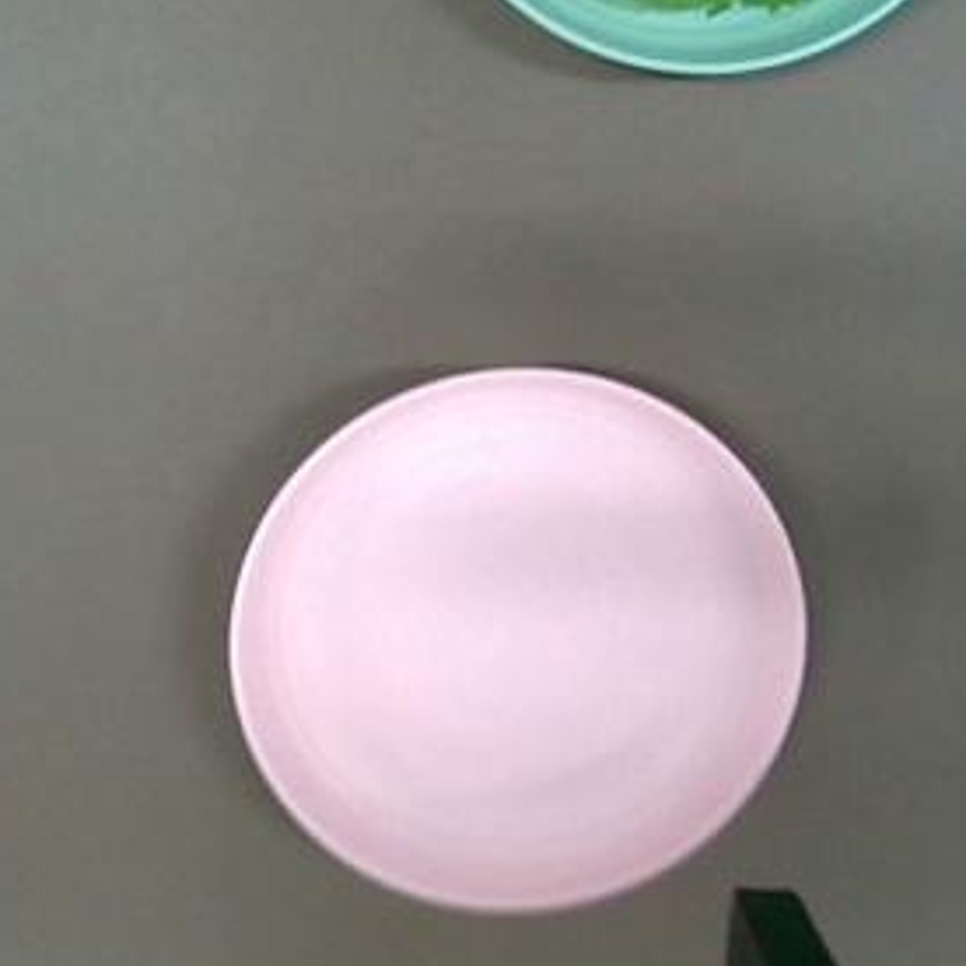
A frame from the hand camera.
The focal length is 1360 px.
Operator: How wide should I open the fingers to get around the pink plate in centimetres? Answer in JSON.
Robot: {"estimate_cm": 20.0}
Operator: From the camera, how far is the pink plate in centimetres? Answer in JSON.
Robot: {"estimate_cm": 48.7}
